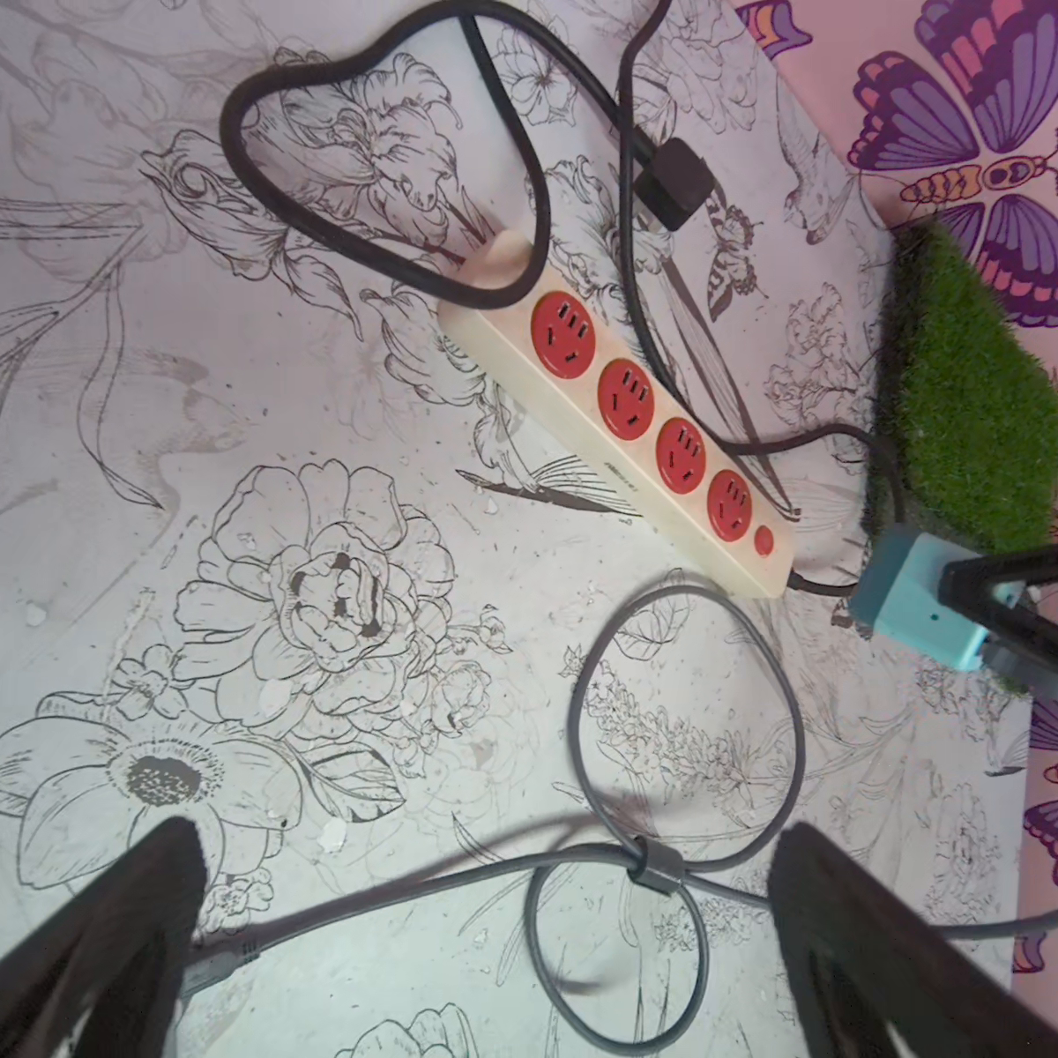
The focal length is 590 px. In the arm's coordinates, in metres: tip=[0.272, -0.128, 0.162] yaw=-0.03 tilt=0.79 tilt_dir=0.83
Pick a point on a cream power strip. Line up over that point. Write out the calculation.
Cream power strip: pixel (552, 354)
Spot straight below the gripper: (266, 699)
Gap right in the image ≈ 0.109 m
Gap up in the image ≈ 0.135 m
Image right, in the arm's axes = (cos(yaw), sin(yaw)) = (cos(-0.03), sin(-0.03)) = (1.000, -0.030)
Image up, in the arm's axes = (-sin(yaw), cos(yaw)) = (0.030, 1.000)
Move = gap right × image right + gap up × image up = 0.109 × (1.000, -0.030) + 0.135 × (0.030, 1.000) = (0.113, 0.132) m
Goal = tip + move = (0.272, -0.128) + (0.113, 0.132) = (0.385, 0.004) m
Distance to move = √(0.113² + 0.132²) = 0.174 m
Already lined up (within 0.02 m)? 0.174 ≥ 0.02, so no
